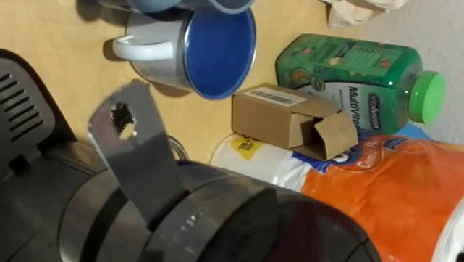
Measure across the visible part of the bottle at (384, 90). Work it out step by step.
True size ≈ 20.3 cm
Opposite edges: (275, 75), (443, 99)
Size in the image = √((443 − 275)² + (99 − 75)²) = 170 px
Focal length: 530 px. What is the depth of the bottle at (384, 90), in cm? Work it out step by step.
Depth = focal length × true size / size in the image = 530 × 20.3 / 170 = 63.3 cm
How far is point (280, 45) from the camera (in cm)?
68.0
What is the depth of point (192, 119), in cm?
60.2
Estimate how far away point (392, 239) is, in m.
0.507
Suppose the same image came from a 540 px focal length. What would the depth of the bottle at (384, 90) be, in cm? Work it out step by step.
Depth = focal length × true size / size in the image = 540 × 20.3 / 170 = 64.5 cm
